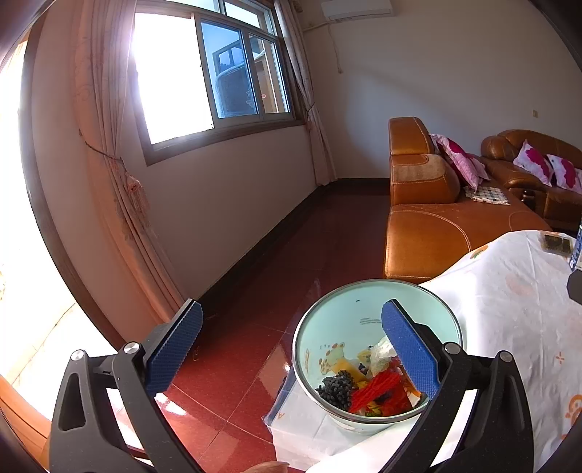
i need the depth for the point at (228,219)
In mm, please. Number only.
1349
Estimate depth: the point at (196,129). In mm, please. Number only.
1116
Estimate depth: the point at (415,251). In mm, please. Number only.
776
Tell me how far into the scene the point at (451,106) sits, measured from the camera. In mm, please. Number only.
1689
Can you tell how far the point at (469,245) is from the camera, in mm? Number only.
685
Between the point at (342,129) and the point at (117,247), which is further from where the shot was taken?
point at (342,129)
What distance separates the point at (117,247) from the point at (451,106), in mm? Number only.
3070
